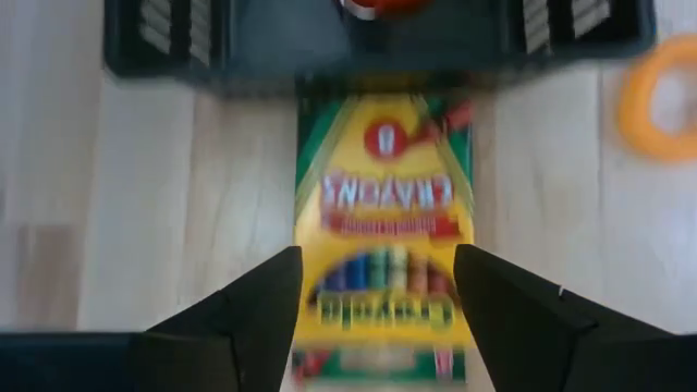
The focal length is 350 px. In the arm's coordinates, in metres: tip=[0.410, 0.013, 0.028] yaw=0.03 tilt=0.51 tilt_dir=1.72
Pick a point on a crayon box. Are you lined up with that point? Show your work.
Crayon box: at (382, 218)
Where the gripper would land: (382, 259)
Offset right in the picture ≈ 0.000 m
Offset up in the picture ≈ 0.016 m
Picture right, in the arm's axes = (cos(yaw), sin(yaw)) = (cos(0.03), sin(0.03)) = (1.000, 0.030)
Picture up, in the arm's axes = (-sin(yaw), cos(yaw)) = (-0.030, 1.000)
Move = offset right × picture right + offset up × picture up = 0.000 × (1.000, 0.030) + 0.016 × (-0.030, 1.000) = (0.000, 0.016) m
Target = tip + move = (0.410, 0.013) + (0.000, 0.016) = (0.410, 0.029) m
Length of the move = √(0.000² + 0.016²) = 0.016 m
Lined up (within 0.02 m)? 0.016 < 0.02, so yes
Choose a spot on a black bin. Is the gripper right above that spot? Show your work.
Black bin: at (273, 44)
Where the gripper would land: (382, 259)
Offset right in the picture ≈ -0.046 m
Offset up in the picture ≈ 0.094 m
Picture right, in the arm's axes = (cos(yaw), sin(yaw)) = (cos(0.03), sin(0.03)) = (1.000, 0.030)
Picture up, in the arm's axes = (-sin(yaw), cos(yaw)) = (-0.030, 1.000)
Move = offset right × picture right + offset up × picture up = -0.046 × (1.000, 0.030) + 0.094 × (-0.030, 1.000) = (-0.049, 0.093) m
Target = tip + move = (0.410, 0.013) + (-0.049, 0.093) = (0.361, 0.106) m
Length of the move = √((-0.049)² + 0.093²) = 0.105 m
Lined up (within 0.02 m)? 0.105 ≥ 0.02, so no
